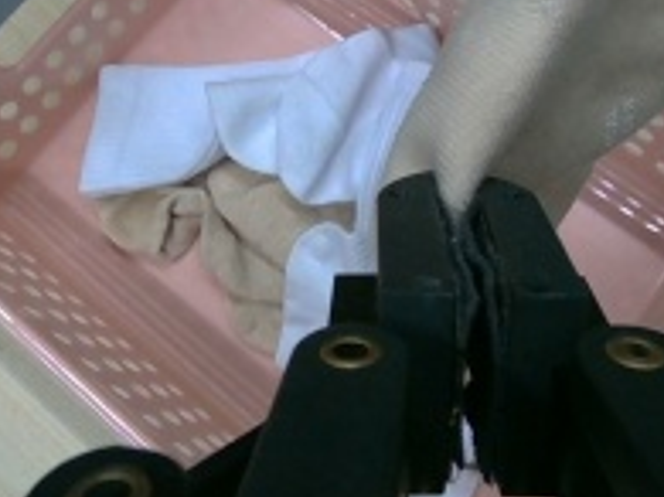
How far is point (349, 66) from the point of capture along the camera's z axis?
0.312 m

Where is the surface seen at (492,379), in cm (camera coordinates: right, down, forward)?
(1.7, 1.4, 8.0)

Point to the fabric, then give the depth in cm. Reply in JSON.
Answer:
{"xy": [577, 5], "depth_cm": 8.9}

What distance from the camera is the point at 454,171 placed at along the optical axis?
0.108 meters

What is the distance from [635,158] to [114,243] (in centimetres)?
23.3

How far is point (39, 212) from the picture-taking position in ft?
1.165

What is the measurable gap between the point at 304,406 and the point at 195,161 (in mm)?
262

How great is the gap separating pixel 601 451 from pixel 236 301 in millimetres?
262

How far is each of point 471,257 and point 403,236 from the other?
0.010 m

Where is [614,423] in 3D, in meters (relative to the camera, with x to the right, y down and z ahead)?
(0.024, 0.015, 0.062)

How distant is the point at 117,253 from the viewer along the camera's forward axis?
344 mm

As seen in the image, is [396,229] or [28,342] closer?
[396,229]

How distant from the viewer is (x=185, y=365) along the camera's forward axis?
32.8 cm

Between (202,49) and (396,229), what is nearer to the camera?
(396,229)

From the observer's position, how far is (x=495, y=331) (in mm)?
80

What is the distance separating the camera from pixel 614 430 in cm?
6.2

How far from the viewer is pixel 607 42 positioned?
0.358 feet

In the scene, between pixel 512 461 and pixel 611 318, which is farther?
pixel 611 318
